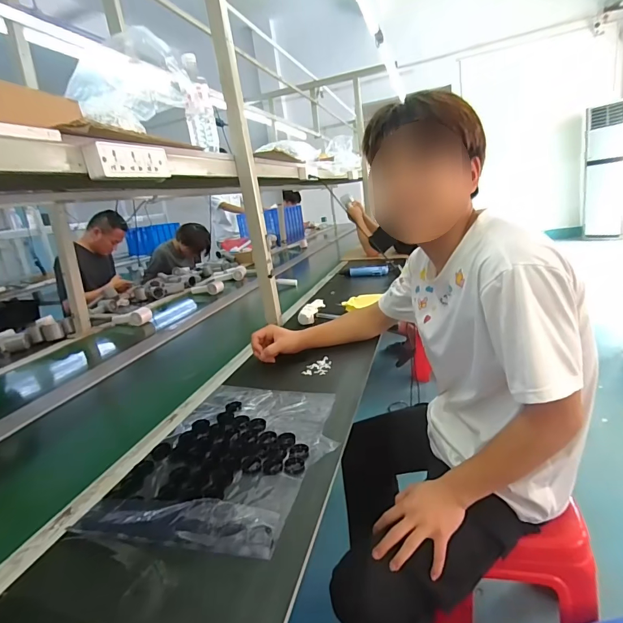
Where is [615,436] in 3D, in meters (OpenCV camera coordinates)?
(1.317, 0.539, 1.697)

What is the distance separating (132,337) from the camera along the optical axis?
4.482 feet

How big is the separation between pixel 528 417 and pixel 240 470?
1.481ft

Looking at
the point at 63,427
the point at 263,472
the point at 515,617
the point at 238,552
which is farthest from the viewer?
the point at 63,427

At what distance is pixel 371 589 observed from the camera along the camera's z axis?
0.64 metres

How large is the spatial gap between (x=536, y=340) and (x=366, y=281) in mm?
1163

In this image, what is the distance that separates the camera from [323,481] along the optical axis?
533 mm

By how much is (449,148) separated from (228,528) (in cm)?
62.2

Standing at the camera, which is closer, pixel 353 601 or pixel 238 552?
pixel 238 552

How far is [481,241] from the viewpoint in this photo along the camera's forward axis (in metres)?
0.63

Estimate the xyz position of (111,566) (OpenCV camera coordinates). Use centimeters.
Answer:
(-21.9, 28.0, 43.0)

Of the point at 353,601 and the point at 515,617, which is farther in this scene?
the point at 515,617

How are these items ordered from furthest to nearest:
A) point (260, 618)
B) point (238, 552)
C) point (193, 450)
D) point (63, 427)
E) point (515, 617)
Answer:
point (63, 427)
point (515, 617)
point (193, 450)
point (238, 552)
point (260, 618)

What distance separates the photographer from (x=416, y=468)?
1023 millimetres

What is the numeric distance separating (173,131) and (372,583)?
1275 millimetres

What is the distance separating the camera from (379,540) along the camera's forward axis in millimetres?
684

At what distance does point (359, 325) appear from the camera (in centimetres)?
97.3

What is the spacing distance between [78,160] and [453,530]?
2.677ft

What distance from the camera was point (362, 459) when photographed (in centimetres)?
108.9

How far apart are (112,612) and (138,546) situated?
74mm

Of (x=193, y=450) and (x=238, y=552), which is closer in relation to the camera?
(x=238, y=552)

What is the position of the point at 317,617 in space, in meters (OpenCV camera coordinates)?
(0.016, 0.799, 1.024)

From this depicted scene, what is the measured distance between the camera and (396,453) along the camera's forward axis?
41.55 inches
